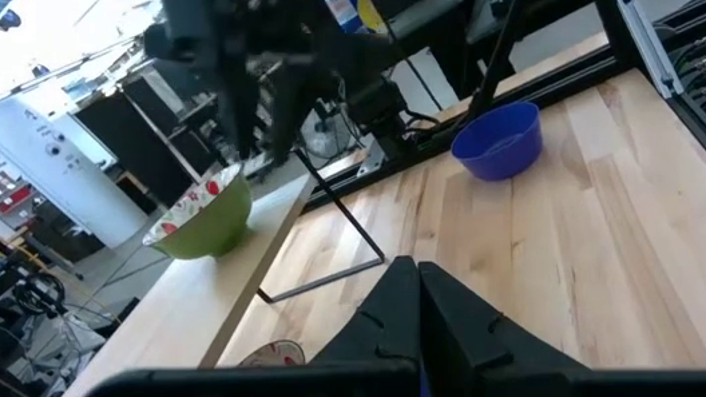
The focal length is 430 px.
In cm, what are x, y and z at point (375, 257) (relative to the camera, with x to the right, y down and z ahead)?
(2.9, 7.6, 55.7)

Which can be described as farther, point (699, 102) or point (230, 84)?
point (699, 102)

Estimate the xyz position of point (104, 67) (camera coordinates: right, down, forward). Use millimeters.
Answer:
(-2450, -1299, 4448)

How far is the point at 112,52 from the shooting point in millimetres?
4425

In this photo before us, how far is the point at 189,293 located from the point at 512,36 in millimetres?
493

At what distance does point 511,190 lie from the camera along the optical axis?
0.492 metres

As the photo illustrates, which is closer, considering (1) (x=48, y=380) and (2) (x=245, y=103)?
(2) (x=245, y=103)

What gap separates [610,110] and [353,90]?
346 millimetres

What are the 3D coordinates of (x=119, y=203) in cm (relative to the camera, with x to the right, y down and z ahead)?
(-246.4, 5.8, 474.3)

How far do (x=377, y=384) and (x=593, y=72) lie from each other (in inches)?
25.16

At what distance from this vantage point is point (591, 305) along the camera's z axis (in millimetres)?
315

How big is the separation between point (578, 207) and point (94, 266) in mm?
5237

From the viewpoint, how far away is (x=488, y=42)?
854 millimetres

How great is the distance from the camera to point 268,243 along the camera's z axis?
1.292 ft

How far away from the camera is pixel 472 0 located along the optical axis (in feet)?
3.171

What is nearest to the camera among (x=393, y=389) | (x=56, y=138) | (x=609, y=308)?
(x=393, y=389)

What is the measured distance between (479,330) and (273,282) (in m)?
0.631

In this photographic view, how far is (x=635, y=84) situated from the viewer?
50.5cm

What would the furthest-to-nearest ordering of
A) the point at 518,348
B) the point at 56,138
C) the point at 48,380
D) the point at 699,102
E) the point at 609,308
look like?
the point at 56,138 → the point at 48,380 → the point at 699,102 → the point at 609,308 → the point at 518,348

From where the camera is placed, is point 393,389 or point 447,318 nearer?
point 393,389

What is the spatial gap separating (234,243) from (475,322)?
39.6cm

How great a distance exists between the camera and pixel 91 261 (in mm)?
4704

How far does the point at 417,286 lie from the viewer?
88 millimetres
